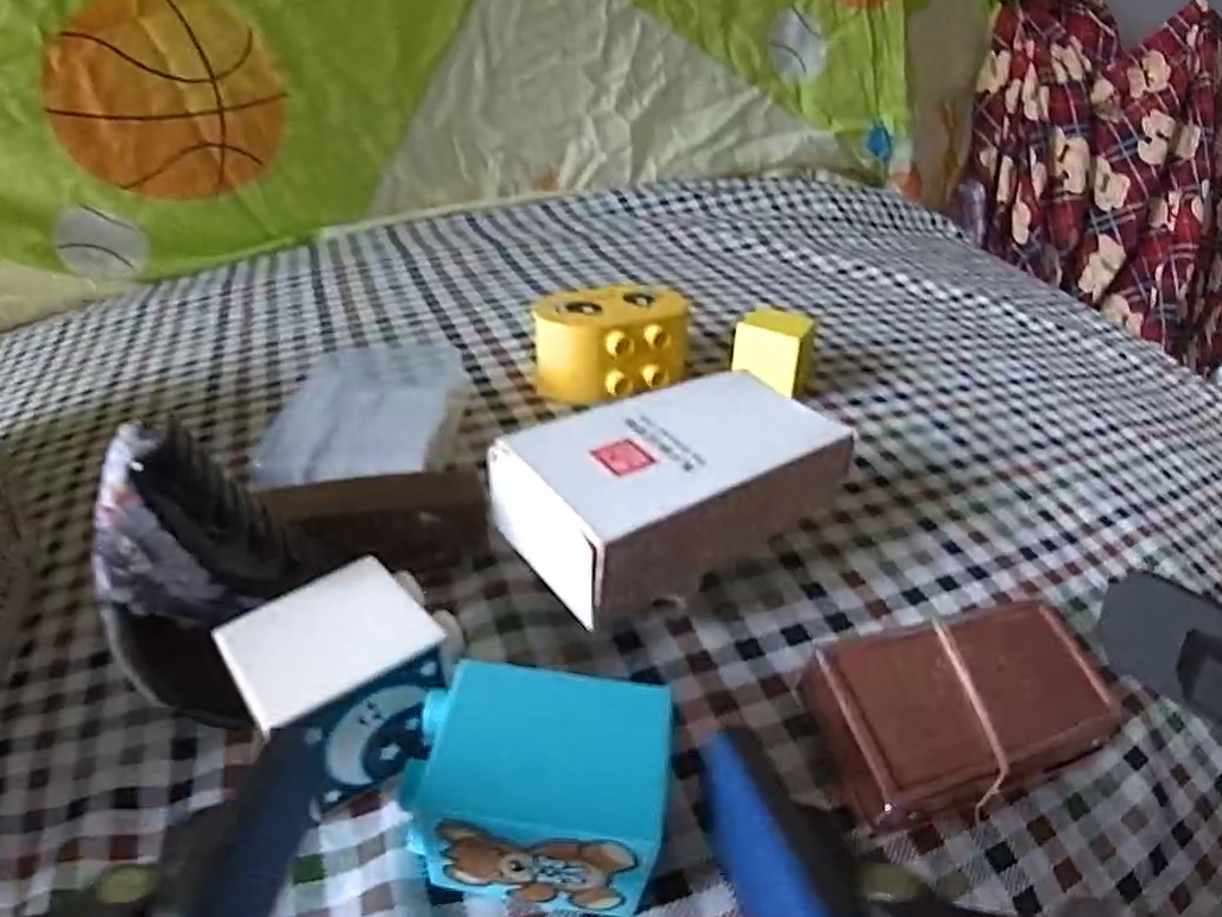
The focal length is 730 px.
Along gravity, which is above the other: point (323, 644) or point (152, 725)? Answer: point (323, 644)
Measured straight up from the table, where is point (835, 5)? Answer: about 187mm
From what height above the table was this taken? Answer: about 129mm
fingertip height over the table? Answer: about 18mm
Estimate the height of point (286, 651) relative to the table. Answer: about 30mm
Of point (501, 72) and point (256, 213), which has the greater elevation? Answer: point (501, 72)
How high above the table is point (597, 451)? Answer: about 46mm
